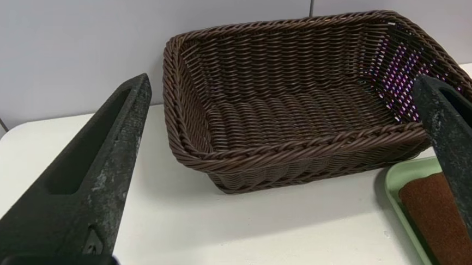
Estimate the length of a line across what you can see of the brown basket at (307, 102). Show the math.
Real size: about 29.8 cm
Edge pixels: (165, 120), (466, 72)
Size in pixels = sqrt((466 - 165)^2 + (120 - 72)^2) = 305 px
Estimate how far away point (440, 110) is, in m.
0.10
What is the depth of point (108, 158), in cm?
8.2
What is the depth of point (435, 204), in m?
0.30
